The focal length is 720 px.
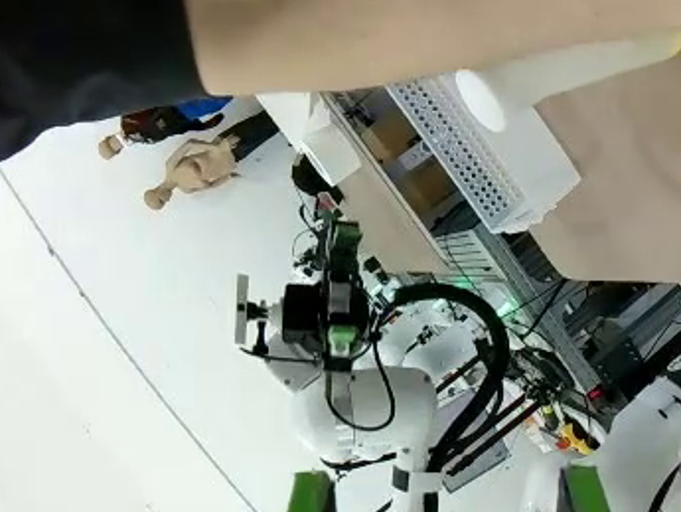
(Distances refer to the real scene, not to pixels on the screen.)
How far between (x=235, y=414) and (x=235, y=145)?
1897mm

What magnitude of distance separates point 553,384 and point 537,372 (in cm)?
7.0

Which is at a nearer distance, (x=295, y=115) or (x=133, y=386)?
(x=295, y=115)

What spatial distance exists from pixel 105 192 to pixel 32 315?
3.331 ft

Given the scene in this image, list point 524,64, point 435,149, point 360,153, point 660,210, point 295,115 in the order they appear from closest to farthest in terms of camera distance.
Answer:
point 524,64
point 660,210
point 435,149
point 360,153
point 295,115

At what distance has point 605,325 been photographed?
2258mm

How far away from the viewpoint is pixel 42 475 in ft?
15.649

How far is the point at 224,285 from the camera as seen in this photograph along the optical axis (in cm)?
506.8

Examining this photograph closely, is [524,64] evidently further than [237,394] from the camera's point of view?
No

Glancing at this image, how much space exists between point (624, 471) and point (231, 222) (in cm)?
446.7

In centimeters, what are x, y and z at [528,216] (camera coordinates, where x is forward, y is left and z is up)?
(82.3, -22.0, 4.9)

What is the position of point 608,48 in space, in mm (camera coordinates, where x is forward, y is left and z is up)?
(398, -158, 128)

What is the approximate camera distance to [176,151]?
16.074ft

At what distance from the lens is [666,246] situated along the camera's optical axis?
709 mm

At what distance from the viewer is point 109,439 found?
4.880 metres

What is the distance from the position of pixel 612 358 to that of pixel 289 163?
356.3 cm

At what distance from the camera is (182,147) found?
487.5 centimetres

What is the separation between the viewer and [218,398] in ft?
16.499

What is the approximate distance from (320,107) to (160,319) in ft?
11.440

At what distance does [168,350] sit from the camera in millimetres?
4986

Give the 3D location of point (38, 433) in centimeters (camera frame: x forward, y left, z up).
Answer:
(478.9, 222.6, -123.4)

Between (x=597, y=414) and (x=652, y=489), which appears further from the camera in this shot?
(x=597, y=414)

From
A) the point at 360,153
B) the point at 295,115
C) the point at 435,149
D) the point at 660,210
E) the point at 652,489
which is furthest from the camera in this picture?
the point at 295,115
